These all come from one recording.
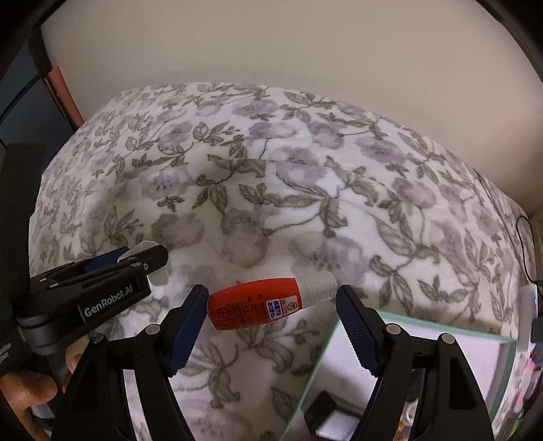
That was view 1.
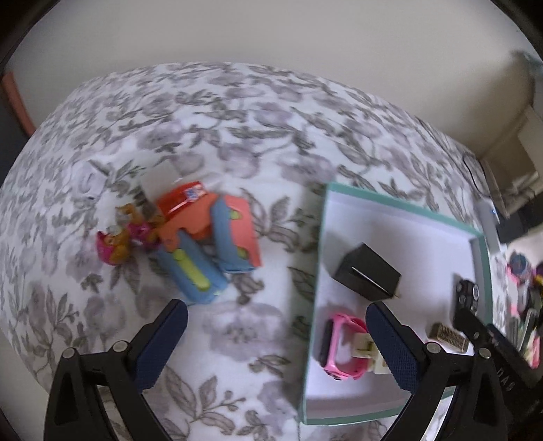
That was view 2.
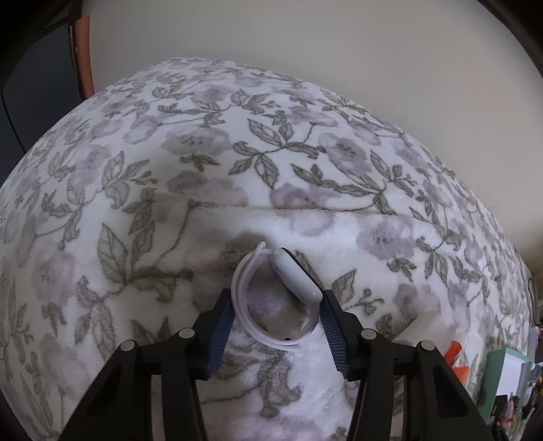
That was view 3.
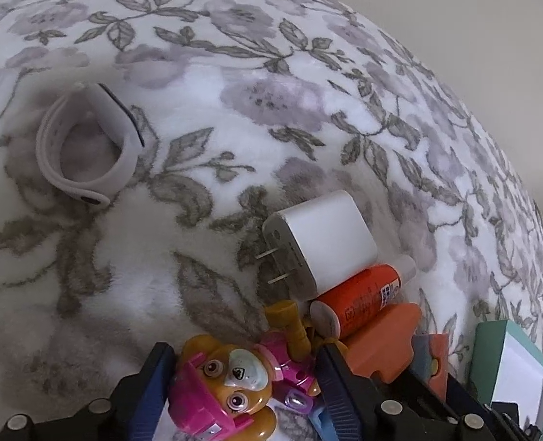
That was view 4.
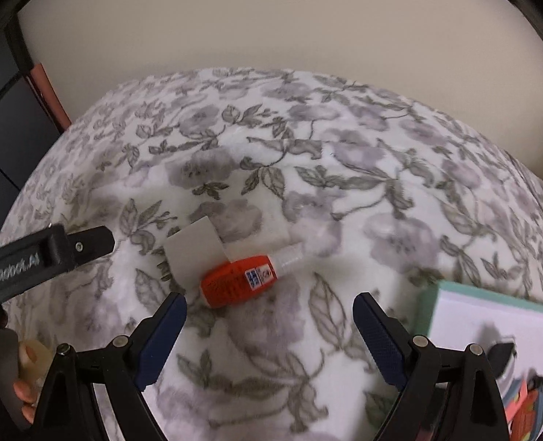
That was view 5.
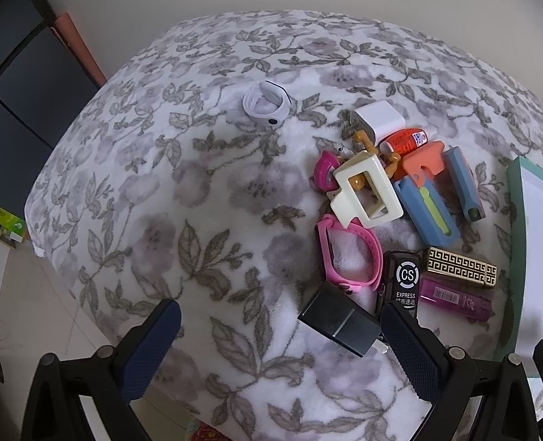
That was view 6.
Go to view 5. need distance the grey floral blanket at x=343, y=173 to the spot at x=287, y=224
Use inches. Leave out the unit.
3.0
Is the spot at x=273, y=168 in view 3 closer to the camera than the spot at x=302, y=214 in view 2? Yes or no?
yes
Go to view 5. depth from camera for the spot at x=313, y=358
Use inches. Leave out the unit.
5.1
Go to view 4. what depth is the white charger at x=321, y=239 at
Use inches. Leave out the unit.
5.0
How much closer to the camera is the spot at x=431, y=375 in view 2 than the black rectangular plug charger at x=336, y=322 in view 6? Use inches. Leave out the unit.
3.5
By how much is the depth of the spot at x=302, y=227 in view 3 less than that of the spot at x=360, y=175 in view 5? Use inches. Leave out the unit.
2.1
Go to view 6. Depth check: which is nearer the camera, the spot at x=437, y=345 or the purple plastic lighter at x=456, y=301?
spot at x=437, y=345
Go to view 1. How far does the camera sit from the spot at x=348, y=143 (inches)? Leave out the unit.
9.7
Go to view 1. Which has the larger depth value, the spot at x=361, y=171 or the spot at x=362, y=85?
spot at x=362, y=85
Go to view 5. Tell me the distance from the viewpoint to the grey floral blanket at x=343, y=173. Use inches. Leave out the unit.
7.9
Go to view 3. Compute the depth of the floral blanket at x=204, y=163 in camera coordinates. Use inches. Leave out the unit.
6.7
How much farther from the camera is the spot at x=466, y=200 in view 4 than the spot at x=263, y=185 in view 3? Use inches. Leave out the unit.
2.8
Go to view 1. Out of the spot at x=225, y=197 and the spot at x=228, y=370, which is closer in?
spot at x=228, y=370
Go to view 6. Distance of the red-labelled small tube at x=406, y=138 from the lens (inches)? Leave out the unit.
7.5
